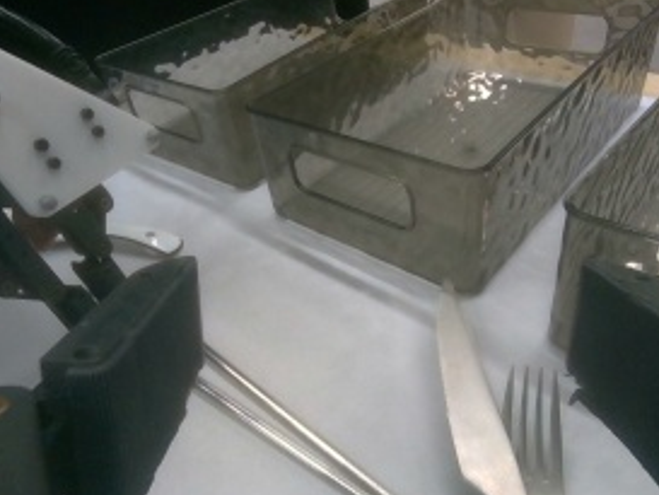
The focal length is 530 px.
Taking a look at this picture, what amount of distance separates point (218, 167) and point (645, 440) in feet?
1.114

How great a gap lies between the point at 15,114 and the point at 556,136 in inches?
9.58

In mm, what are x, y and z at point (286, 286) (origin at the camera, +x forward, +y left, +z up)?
(296, 24, -22)

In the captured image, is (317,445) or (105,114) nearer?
(105,114)

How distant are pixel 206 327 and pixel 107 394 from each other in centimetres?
22.3

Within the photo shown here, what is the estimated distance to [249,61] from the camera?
53.4 cm

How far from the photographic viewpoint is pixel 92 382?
0.061m

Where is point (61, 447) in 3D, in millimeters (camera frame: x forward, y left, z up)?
(61, 31, -23)

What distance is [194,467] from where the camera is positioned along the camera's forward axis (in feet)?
0.713

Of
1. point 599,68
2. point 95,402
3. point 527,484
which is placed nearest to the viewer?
point 95,402

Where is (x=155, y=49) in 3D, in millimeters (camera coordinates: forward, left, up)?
(444, 146, 167)

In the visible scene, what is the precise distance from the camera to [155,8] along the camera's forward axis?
0.722 metres

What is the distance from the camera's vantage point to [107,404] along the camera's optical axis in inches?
2.45

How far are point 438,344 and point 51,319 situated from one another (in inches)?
8.51

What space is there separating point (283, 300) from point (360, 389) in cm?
7.4

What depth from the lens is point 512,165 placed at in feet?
0.787

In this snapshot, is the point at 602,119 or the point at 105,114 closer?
the point at 105,114

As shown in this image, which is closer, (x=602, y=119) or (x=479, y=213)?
(x=479, y=213)

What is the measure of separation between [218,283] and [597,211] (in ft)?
0.661

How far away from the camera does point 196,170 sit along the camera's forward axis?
1.326 feet

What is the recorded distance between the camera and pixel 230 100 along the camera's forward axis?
336 millimetres

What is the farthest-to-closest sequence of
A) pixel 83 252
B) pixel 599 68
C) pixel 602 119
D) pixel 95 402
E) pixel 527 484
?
pixel 602 119, pixel 599 68, pixel 83 252, pixel 527 484, pixel 95 402

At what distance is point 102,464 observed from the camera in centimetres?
6.4
